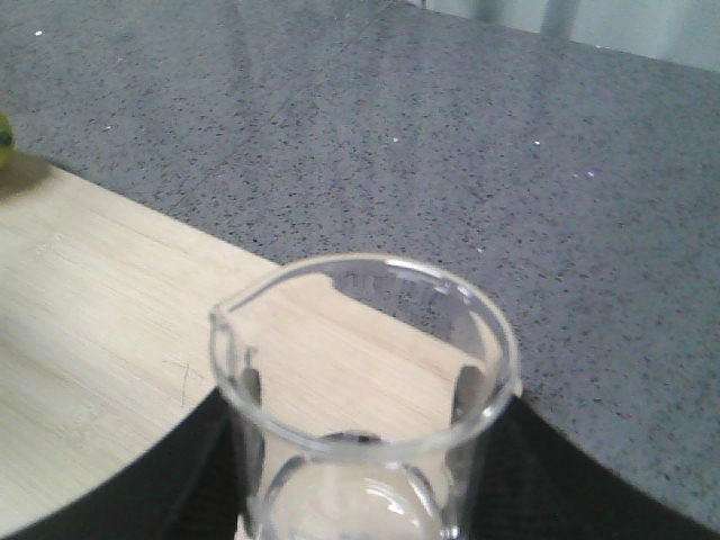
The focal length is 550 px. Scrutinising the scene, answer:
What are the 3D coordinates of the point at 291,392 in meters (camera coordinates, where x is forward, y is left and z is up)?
(0.114, 0.015, -0.028)

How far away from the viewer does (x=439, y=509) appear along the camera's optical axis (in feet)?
0.296

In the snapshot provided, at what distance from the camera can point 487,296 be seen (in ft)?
0.936

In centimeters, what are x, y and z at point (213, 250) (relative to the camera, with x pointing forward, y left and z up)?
(28.4, 7.8, 0.4)

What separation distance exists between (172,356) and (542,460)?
198 mm

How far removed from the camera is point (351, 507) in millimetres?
91

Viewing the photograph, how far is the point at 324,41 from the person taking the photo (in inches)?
18.47

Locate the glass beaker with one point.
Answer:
(366,372)

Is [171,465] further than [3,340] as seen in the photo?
No

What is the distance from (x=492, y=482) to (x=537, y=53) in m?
0.430

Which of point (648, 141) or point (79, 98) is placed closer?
point (648, 141)

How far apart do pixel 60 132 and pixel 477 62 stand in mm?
315

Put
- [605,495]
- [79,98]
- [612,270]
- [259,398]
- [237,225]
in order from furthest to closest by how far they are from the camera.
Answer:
[79,98] > [237,225] > [612,270] > [259,398] > [605,495]

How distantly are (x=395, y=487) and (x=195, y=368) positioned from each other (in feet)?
0.549

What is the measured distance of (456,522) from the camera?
0.115m

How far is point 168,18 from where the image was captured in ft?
1.630

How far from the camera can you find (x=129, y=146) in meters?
0.372

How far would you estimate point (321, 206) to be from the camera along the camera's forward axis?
33.4 centimetres
